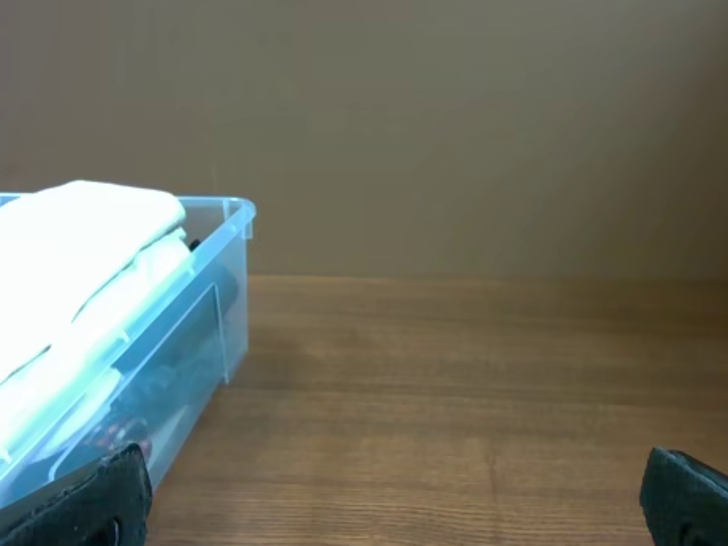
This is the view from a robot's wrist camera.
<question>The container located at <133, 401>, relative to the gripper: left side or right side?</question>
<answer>left</answer>
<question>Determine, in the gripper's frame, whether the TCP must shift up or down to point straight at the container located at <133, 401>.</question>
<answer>down</answer>
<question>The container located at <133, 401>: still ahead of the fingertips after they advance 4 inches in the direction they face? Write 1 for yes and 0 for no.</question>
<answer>1</answer>
